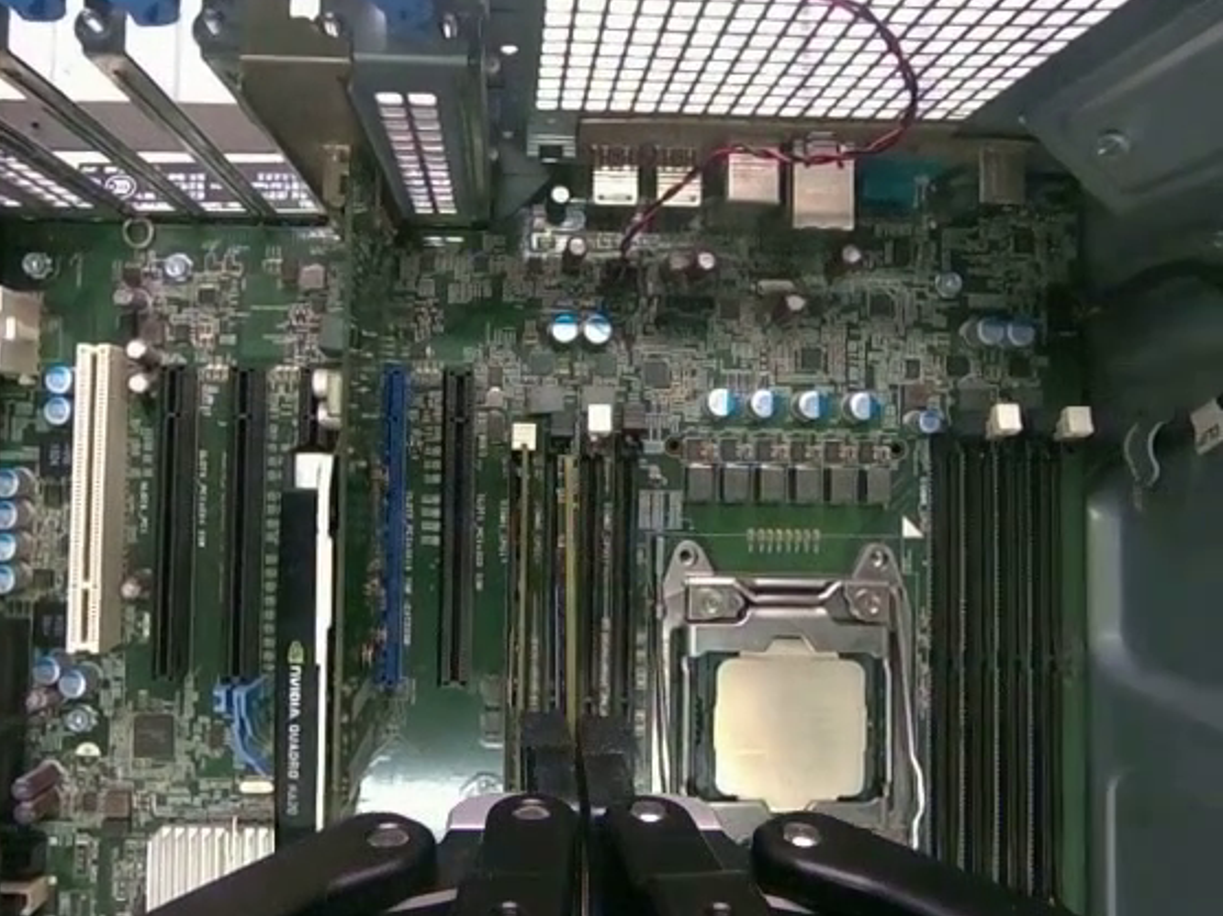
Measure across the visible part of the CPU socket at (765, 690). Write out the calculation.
Physical size ≈ 7.4 cm
Edges: (655, 689), (912, 692)
Size in the image = √((912 - 655)² + (692 - 689)²) = 257 px
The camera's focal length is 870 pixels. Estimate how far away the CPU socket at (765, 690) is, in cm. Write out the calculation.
Depth = focal length × physical size / size in the image = 870 × 7.4 / 257 = 25.1 cm
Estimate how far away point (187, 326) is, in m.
0.255
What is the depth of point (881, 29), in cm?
15.1
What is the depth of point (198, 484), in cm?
25.3
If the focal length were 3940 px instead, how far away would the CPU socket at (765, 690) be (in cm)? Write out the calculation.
Depth = focal length × physical size / size in the image = 3940 × 7.4 / 257 = 113.4 cm
